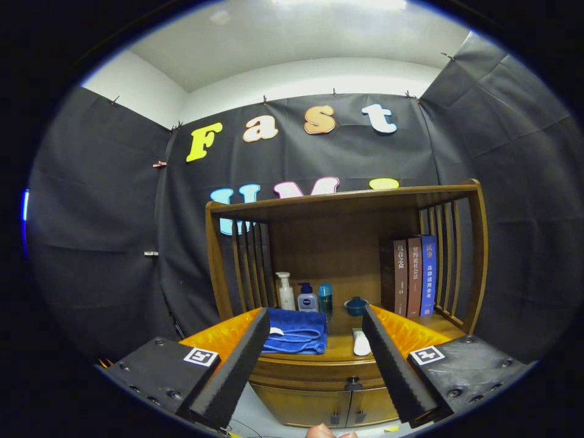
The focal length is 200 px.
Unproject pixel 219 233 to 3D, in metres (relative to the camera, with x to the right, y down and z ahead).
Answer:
(-0.156, 0.035, 0.410)

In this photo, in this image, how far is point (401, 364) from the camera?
0.172 feet

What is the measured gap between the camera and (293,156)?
43.85 inches

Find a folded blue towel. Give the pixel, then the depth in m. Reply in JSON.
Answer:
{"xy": [295, 331], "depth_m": 0.379}

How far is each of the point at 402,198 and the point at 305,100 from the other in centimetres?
122.8

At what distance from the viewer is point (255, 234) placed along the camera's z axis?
2.075 ft

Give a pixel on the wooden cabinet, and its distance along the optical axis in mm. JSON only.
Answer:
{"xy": [342, 243], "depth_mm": 655}

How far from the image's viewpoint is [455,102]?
0.651 m

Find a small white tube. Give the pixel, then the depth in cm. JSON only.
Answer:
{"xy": [361, 343], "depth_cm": 34.0}

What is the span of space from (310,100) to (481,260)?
1.406 m

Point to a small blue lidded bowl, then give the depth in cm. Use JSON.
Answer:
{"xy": [355, 306], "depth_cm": 50.5}

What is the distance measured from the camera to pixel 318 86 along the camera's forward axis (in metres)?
1.192

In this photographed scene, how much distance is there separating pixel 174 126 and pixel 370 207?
6.407 ft

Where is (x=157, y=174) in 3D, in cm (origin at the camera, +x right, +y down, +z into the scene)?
(-104.7, -40.0, 124.9)

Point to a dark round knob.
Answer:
[353,383]

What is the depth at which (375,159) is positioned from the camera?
993mm

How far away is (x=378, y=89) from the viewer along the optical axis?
1072 millimetres

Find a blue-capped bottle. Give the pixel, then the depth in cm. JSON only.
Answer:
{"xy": [307, 298], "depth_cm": 55.1}

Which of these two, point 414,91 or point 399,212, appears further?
point 414,91

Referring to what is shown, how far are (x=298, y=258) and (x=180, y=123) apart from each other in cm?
179.6

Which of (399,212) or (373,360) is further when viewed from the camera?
(399,212)

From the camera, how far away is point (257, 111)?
1.238 meters

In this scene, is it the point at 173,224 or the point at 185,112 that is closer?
the point at 173,224
